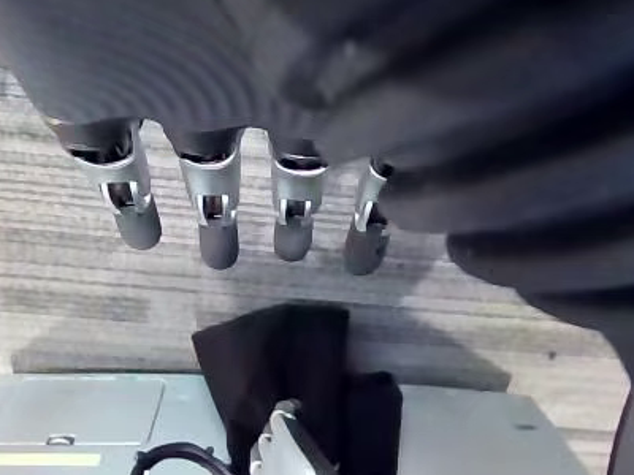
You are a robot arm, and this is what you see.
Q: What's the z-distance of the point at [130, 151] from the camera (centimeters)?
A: 12.5 centimeters
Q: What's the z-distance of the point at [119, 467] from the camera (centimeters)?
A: 34.4 centimeters
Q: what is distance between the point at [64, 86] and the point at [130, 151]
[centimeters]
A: 4.7 centimeters
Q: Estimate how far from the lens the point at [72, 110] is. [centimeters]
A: 8.4 centimeters
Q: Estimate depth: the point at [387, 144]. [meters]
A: 0.064 meters
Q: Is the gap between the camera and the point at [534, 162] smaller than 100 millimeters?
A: yep
